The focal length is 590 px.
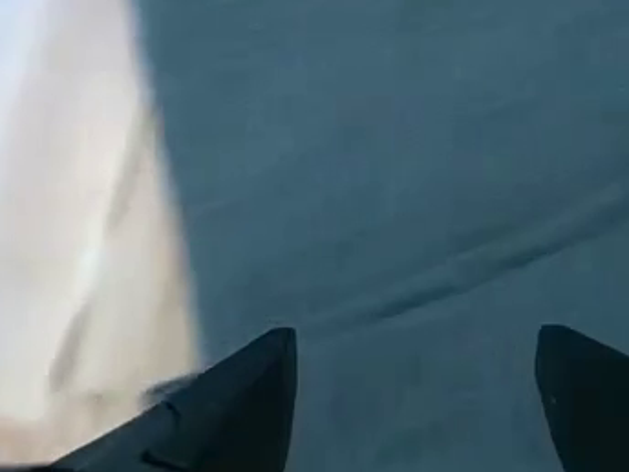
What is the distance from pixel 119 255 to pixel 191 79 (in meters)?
0.061

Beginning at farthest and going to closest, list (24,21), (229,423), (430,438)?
(24,21), (430,438), (229,423)

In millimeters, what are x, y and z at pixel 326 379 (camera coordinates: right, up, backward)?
(4, -38, -156)

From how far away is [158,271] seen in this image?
0.582 ft

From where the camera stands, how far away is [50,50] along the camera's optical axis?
8.40 inches

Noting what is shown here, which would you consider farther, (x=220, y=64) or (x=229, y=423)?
(x=220, y=64)

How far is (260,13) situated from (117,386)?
125mm

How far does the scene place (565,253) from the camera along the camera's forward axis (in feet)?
0.503

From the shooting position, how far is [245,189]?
0.594 ft

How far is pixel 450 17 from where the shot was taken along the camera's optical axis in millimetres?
184

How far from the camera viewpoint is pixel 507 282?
154mm

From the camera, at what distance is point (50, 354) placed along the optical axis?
17.6 centimetres

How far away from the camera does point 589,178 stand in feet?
0.519

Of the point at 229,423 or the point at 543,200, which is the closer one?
the point at 229,423

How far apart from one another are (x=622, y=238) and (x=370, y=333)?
0.237ft

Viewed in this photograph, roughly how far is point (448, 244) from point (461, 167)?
0.077 feet

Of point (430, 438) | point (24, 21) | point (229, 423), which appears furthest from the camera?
point (24, 21)

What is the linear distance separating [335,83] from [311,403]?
0.318 ft

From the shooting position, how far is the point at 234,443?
2.75 inches

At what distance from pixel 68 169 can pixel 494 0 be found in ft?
0.474

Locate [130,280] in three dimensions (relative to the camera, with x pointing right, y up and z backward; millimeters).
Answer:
(-53, -13, -178)

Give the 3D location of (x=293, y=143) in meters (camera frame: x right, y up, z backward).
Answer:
(-0.006, 0.028, -0.183)
